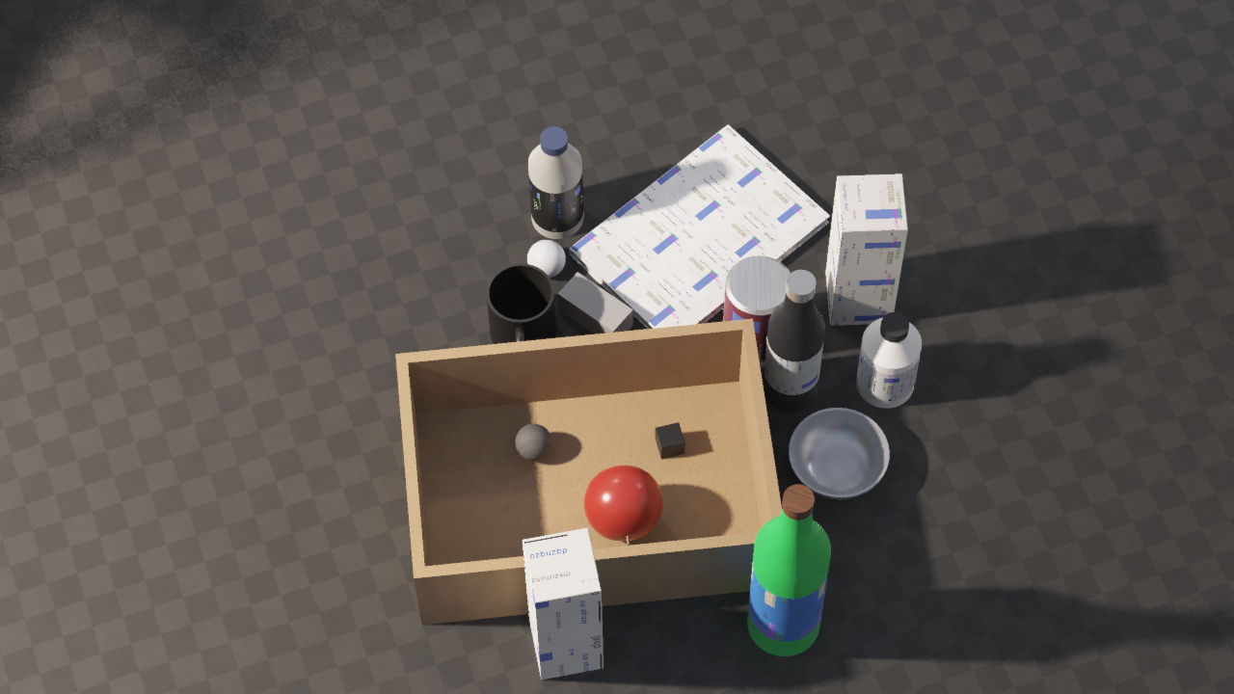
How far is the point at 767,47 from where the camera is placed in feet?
10.546

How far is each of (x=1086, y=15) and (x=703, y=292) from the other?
0.599 meters

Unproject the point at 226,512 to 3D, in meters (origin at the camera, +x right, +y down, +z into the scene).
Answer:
(-0.419, 0.177, 2.928)

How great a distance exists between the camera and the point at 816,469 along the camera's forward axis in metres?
2.943

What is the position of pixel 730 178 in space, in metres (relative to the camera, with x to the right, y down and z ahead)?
(0.129, -0.191, 3.109)

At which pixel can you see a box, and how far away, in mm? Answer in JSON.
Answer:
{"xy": [866, 248], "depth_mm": 2888}

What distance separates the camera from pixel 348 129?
10.376ft

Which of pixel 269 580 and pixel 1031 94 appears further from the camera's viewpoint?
pixel 1031 94

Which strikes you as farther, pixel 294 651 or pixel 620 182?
pixel 620 182

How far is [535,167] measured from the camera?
2.989 m

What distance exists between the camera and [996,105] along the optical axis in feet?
10.411

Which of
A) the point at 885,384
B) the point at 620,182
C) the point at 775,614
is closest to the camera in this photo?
the point at 775,614

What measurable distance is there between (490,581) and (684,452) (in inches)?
11.37

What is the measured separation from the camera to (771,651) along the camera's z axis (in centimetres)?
283.8

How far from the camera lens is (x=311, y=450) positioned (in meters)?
2.963

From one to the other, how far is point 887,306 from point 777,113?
305mm

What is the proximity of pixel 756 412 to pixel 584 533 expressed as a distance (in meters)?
0.263

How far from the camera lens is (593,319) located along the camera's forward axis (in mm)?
3001
